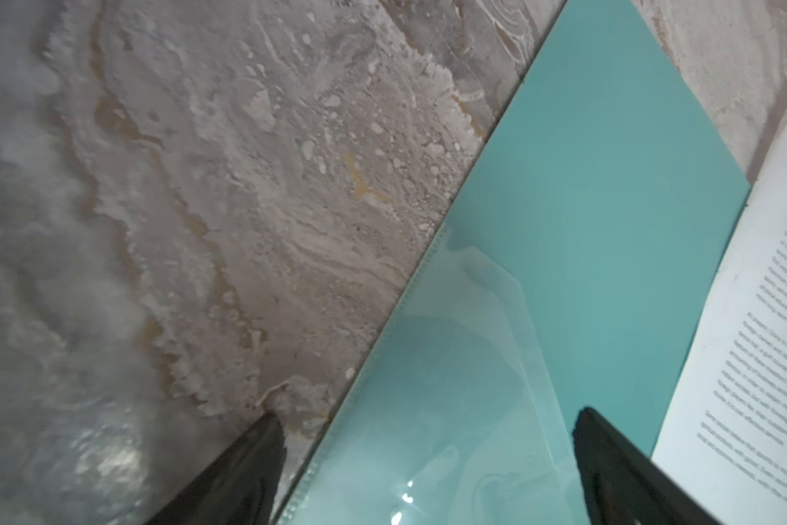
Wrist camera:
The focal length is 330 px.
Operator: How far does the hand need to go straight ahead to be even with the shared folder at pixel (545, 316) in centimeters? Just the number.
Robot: 5.0
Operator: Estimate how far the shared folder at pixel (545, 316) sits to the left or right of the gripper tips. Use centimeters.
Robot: right: 5.2
